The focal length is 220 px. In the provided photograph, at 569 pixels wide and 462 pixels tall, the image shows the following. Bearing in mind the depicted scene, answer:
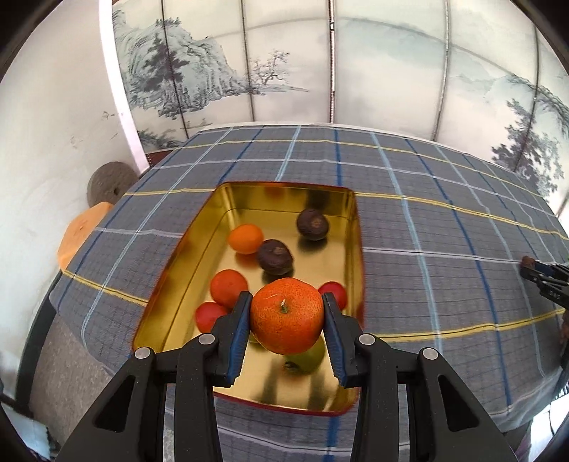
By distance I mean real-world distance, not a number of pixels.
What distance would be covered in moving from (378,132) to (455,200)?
1.087 feet

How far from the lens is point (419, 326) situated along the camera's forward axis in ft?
0.581

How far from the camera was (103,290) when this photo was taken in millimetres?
221

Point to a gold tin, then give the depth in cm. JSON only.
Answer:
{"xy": [248, 193], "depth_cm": 28.3}

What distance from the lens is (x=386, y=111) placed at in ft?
2.481

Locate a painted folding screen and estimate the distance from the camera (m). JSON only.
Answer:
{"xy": [320, 71], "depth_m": 0.722}

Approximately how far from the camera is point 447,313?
0.590 feet

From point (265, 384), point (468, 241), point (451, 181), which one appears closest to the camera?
point (265, 384)

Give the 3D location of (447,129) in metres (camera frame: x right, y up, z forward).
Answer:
(0.743, 0.506, 0.693)

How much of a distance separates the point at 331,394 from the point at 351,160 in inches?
15.77

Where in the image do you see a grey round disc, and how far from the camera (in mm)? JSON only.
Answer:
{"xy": [108, 183], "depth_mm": 1122}

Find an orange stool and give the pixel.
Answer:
(80, 231)

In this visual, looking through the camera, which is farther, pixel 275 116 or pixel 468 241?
pixel 275 116

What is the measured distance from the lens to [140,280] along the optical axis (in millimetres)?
232

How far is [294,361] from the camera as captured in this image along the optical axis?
0.477 feet

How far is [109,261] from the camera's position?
0.257 meters

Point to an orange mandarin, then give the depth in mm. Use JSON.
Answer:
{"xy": [286, 315], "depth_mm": 91}

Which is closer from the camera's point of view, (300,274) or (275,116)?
(300,274)

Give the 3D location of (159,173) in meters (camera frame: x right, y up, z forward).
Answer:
(-0.291, 0.157, 0.433)

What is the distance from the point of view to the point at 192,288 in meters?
0.219

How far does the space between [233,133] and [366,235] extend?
18.94 inches

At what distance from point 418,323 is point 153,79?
5.492 ft
